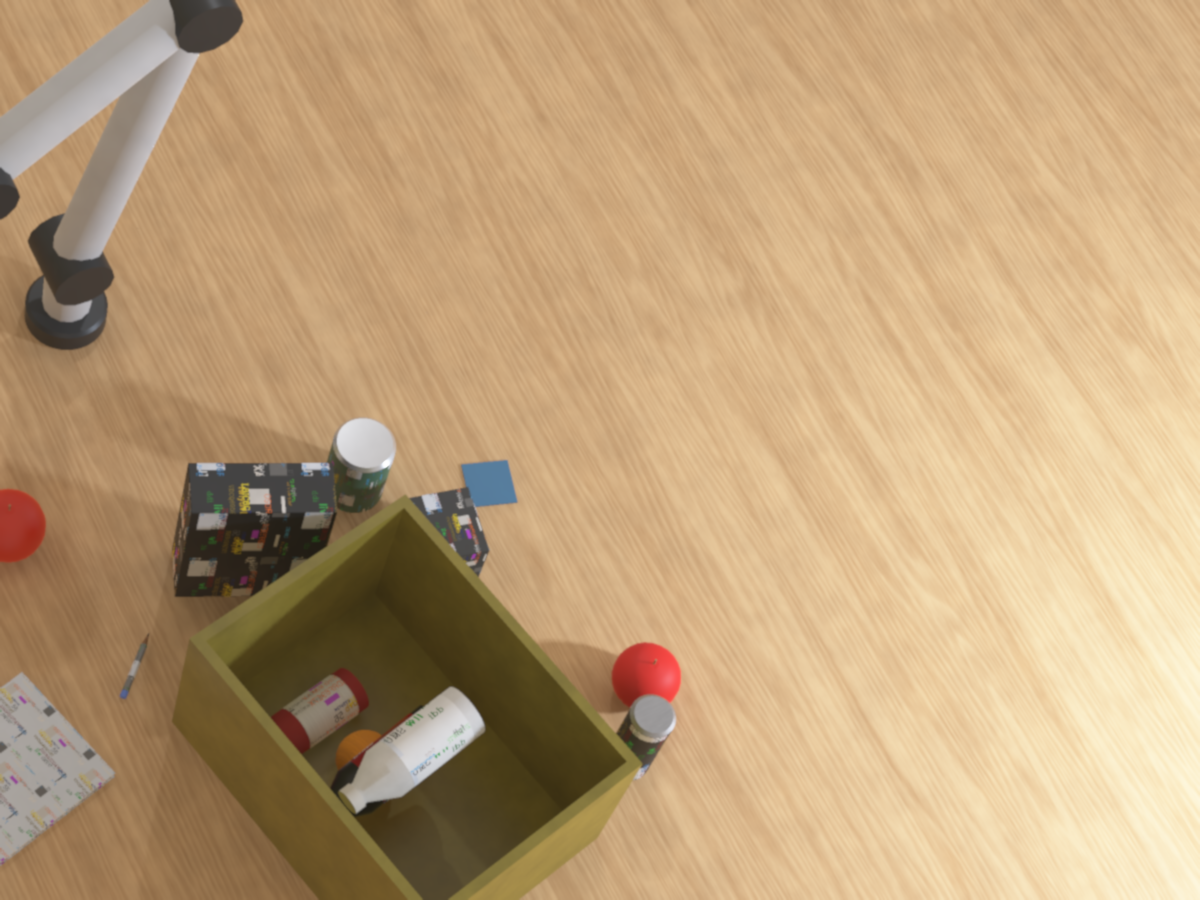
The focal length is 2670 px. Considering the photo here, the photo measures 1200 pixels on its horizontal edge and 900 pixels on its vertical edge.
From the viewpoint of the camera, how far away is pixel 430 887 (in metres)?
2.965

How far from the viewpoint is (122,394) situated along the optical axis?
3.186 m

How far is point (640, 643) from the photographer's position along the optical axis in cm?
311.0

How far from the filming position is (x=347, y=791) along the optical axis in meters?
2.831

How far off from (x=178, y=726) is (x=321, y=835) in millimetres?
264

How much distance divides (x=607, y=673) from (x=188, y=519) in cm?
54.6

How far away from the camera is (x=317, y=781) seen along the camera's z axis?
9.066 ft

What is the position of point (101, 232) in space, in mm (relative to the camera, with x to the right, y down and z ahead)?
(-568, -248, 3037)

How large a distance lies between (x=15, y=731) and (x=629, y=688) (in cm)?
69.4

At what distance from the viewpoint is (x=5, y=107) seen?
10.984 feet

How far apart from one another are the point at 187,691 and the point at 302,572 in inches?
7.27

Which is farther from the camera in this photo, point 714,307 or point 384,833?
point 714,307

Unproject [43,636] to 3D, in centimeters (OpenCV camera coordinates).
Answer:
(-62.9, 21.1, 301.2)

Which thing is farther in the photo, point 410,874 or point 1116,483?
point 1116,483

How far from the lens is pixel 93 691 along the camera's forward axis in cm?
299.3

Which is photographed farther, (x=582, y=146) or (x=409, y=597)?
(x=582, y=146)

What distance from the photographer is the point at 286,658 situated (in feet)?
10.046

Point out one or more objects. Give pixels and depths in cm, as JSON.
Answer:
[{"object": "can", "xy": [647, 728], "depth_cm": 297.4}]
